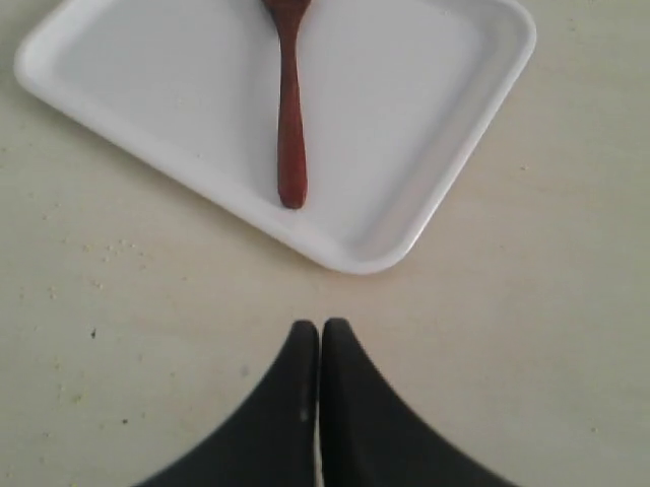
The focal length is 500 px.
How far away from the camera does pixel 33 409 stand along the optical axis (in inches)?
9.10

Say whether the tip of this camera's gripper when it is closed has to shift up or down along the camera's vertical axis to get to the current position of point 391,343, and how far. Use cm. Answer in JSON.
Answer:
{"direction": "down", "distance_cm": 2.5}

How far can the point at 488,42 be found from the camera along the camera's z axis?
0.948ft

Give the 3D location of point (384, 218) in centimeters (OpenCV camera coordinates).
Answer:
(3.1, -0.1, 25.2)

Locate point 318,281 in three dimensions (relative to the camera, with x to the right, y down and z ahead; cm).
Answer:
(-0.2, 3.0, 24.5)

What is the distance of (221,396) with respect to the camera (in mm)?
228

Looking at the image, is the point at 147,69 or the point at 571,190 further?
the point at 147,69

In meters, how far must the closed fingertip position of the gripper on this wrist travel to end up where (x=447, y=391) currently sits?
0.12

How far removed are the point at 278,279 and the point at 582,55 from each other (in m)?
0.21

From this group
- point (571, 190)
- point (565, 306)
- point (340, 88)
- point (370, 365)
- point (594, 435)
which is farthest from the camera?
point (340, 88)

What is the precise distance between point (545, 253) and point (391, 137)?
9.7 cm

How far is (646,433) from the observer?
0.21 meters

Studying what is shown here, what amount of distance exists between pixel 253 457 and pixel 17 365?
0.734 ft

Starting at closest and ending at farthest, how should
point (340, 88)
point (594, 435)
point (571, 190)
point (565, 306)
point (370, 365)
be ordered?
point (370, 365) < point (594, 435) < point (565, 306) < point (571, 190) < point (340, 88)

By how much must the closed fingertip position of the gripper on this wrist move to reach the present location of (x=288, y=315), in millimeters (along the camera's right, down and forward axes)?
(-16, 13, 120)

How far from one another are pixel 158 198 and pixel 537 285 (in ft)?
0.64

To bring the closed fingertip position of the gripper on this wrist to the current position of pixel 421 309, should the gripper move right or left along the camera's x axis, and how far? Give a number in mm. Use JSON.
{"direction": "right", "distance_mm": 48}

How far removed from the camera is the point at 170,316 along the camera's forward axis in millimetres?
244

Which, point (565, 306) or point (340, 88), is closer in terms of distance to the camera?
point (565, 306)

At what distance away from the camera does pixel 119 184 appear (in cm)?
27.3

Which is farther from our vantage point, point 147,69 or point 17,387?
point 147,69

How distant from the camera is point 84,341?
24.2 cm

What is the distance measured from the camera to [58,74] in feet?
0.98

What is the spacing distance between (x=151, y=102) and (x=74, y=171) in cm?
5.7

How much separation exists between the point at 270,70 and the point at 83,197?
125mm

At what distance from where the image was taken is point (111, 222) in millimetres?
264

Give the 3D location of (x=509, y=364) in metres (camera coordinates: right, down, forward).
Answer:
(0.083, 0.064, 0.225)
